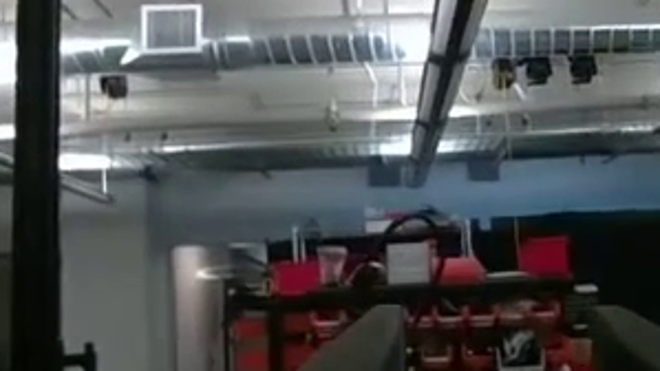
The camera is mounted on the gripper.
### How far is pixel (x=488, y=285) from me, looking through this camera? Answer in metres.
around 2.307 metres

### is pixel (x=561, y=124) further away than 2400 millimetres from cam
yep

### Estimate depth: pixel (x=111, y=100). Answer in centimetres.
around 522.0 centimetres

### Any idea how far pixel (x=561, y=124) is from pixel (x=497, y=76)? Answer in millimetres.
around 636 millimetres

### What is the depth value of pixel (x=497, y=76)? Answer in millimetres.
around 4858 millimetres

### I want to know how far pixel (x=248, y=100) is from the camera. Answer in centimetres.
around 521.6 centimetres

